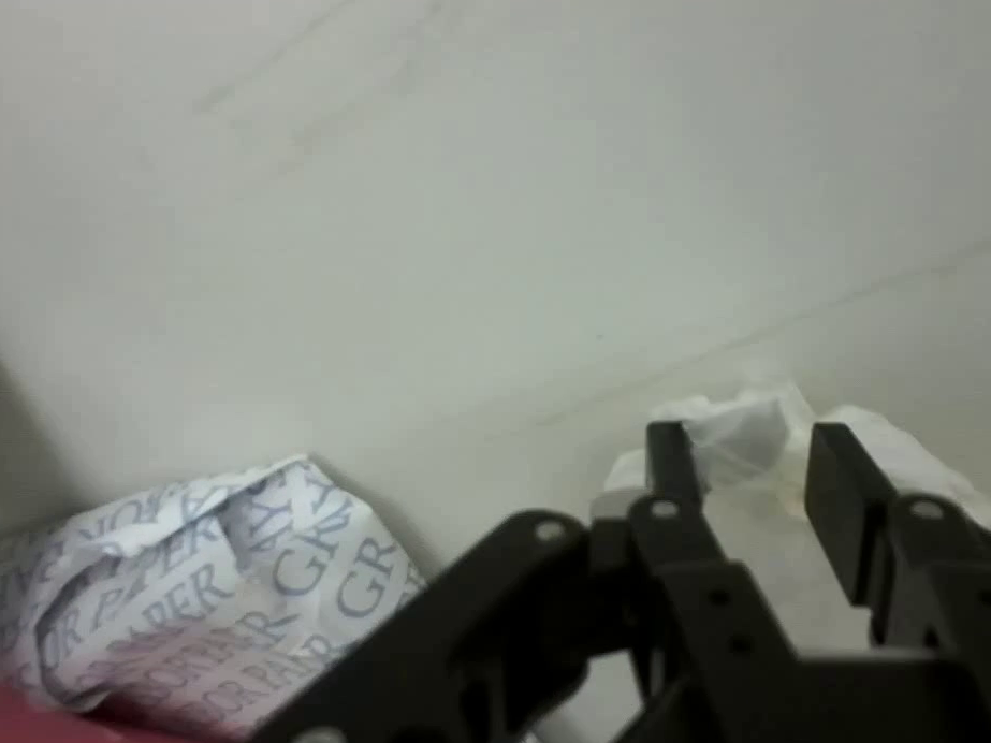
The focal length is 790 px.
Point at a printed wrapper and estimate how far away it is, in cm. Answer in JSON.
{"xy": [232, 592], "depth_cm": 19.6}
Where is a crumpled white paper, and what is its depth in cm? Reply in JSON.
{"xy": [907, 456], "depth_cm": 17.5}
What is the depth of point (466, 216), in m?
0.180
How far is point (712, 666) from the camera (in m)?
0.085
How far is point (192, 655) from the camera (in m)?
0.227
